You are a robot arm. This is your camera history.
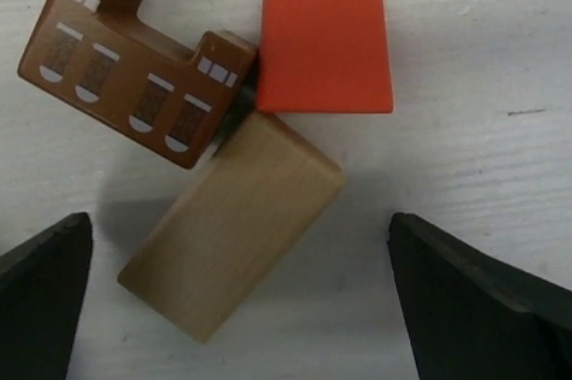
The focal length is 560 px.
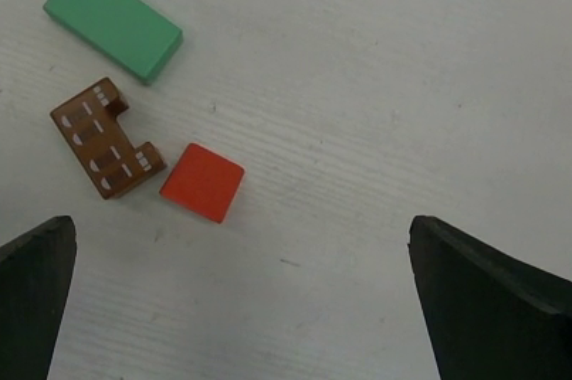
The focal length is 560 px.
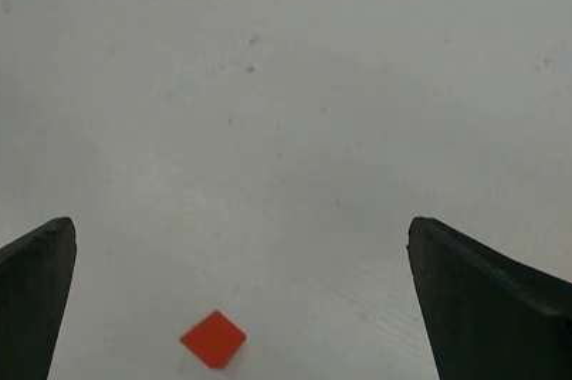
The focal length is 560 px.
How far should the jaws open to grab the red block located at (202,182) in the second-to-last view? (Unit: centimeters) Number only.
2.9
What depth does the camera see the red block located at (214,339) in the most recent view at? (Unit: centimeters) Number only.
37.3
